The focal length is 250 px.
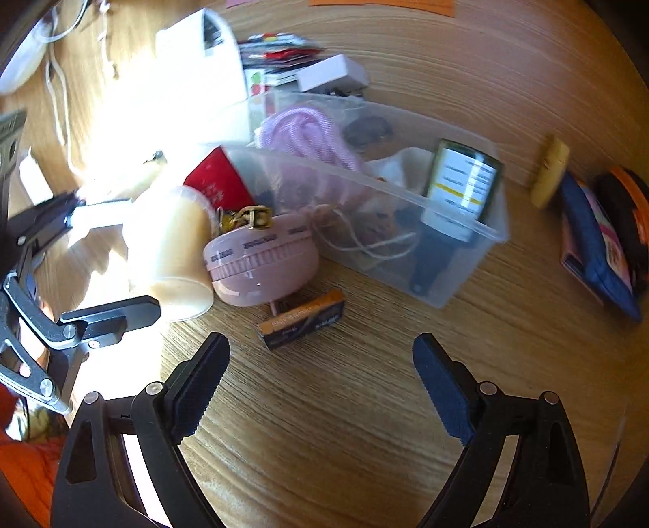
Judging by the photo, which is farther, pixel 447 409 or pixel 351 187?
pixel 351 187

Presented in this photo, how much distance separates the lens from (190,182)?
0.561ft

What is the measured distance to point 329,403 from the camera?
0.116 m

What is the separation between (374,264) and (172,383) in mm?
128

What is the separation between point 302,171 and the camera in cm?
12.5

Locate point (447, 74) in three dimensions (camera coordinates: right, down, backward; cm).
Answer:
(16.6, -25.7, -22.0)

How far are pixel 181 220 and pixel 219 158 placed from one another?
0.049m

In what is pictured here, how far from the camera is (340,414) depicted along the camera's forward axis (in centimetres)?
11.2

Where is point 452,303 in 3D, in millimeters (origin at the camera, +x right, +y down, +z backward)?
(90, 22, -152)

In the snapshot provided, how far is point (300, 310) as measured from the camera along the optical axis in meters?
0.123

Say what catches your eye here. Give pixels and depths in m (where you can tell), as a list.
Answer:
- pink case (261,260): 0.107 m
- dark pouch (596,240)
- small orange-and-black box (302,322): 0.125 m
- labelled bottle (463,190): 0.104 m
- bin (466,227): 0.095 m
- purple rope (308,134)

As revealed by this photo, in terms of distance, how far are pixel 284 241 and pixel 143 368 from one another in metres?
0.124

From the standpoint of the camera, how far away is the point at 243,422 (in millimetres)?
108

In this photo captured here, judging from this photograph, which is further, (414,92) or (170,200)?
(414,92)

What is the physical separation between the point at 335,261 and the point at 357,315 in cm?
4.4

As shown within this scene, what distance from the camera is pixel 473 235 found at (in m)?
0.099

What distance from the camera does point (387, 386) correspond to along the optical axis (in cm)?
12.1

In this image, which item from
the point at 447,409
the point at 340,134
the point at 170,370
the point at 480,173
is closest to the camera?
the point at 447,409
